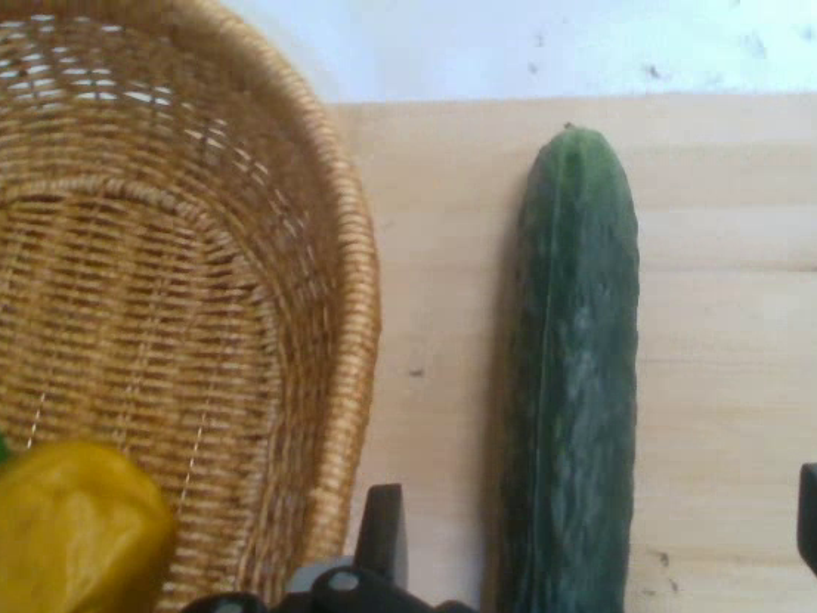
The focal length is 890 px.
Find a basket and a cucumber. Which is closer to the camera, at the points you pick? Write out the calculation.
Basket: at (169, 259), depth: about 31.6 cm
Cucumber: at (569, 417), depth: about 25.4 cm
Comparison: 25.4 < 31.6
Closer to the camera: cucumber
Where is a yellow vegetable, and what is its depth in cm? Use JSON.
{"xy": [67, 531], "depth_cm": 23.9}
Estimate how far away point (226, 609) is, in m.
0.12
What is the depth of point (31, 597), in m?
0.23
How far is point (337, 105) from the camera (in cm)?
33.4
